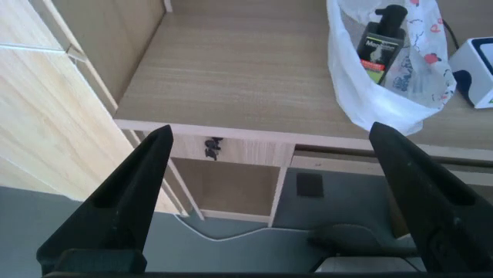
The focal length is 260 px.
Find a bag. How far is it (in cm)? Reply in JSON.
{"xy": [397, 103], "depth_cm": 34.9}
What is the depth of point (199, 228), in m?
1.06
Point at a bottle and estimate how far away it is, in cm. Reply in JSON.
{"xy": [380, 45], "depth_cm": 41.9}
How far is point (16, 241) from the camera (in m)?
1.04
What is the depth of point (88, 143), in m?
0.59
